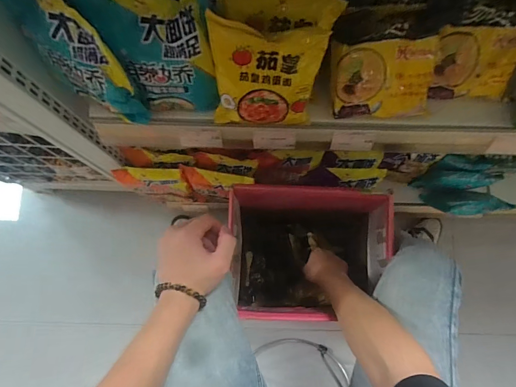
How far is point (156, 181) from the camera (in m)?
0.74
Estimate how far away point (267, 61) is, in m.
0.42
